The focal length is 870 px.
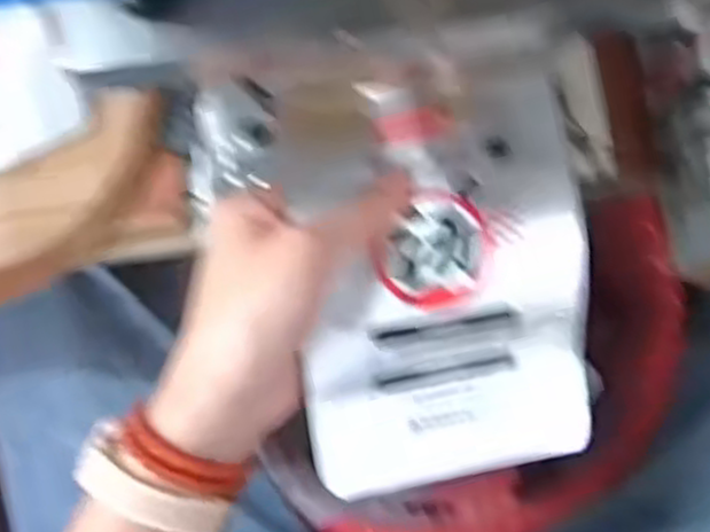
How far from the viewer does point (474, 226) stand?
0.35 m

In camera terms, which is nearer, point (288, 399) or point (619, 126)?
point (288, 399)

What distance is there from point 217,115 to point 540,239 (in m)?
0.17

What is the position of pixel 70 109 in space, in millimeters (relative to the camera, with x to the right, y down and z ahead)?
(-135, -74, 414)

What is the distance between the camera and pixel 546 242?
0.36 meters

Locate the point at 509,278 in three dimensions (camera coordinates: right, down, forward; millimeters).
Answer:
(65, 5, 364)

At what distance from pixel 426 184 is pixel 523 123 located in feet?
0.16

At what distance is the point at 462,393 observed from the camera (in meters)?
0.37

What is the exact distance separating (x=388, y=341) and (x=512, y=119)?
0.11m

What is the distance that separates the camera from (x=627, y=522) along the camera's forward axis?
519 millimetres

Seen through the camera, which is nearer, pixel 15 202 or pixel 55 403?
pixel 15 202

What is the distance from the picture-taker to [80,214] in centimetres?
42.1

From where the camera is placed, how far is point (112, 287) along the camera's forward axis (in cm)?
50.9

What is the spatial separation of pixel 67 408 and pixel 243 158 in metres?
0.18

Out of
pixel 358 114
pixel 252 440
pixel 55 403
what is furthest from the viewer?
pixel 55 403

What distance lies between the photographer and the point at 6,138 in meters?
0.41

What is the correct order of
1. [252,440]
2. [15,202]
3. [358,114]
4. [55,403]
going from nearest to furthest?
[252,440], [358,114], [15,202], [55,403]

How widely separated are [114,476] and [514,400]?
166 millimetres

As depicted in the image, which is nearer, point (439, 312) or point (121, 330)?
point (439, 312)

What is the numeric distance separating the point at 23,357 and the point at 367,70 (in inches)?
10.39

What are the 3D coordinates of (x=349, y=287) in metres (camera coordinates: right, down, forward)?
(-0.002, 0.009, 0.354)

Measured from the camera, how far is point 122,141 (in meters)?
0.42

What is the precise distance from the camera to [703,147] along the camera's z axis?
371 mm
